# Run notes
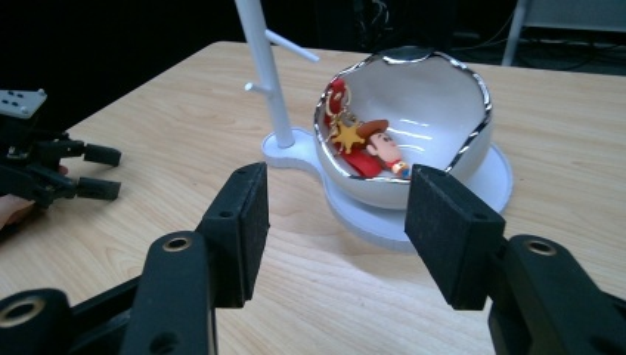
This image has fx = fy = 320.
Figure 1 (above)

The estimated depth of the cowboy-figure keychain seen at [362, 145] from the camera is 29 centimetres.
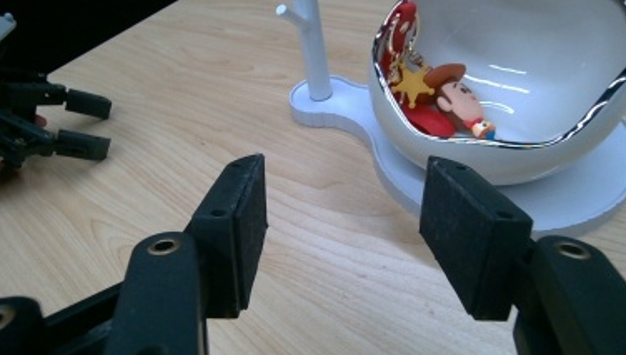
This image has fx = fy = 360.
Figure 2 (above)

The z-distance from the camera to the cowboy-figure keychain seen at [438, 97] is 24 centimetres.
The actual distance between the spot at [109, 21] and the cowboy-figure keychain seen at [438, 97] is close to 82 centimetres.
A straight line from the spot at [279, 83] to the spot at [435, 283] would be 25 centimetres long.
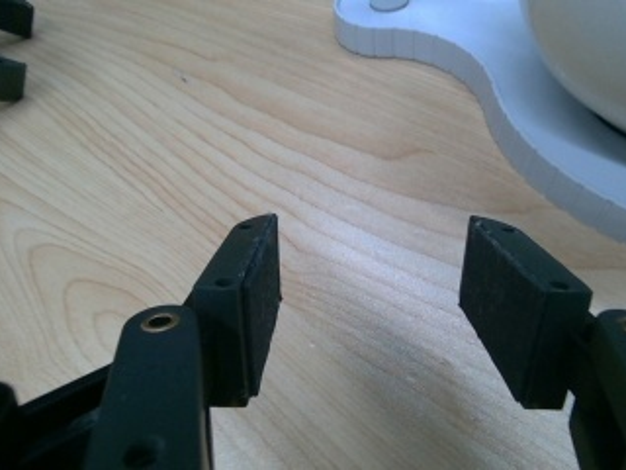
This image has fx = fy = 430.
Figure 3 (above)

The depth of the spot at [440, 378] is 12 centimetres.
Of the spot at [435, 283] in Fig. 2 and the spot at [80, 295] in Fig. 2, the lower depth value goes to the spot at [435, 283] in Fig. 2.
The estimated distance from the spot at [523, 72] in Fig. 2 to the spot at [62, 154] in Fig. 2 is 37 centimetres.
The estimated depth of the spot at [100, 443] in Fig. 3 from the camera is 5 centimetres.
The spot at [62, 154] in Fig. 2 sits 31 centimetres from the camera.
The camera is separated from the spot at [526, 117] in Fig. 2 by 23 centimetres.
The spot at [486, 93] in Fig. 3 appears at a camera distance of 17 centimetres.
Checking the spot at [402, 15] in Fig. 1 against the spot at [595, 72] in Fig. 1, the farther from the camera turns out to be the spot at [402, 15] in Fig. 1.
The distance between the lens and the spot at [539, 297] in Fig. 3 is 7 centimetres.
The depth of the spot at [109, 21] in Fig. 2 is 79 centimetres.
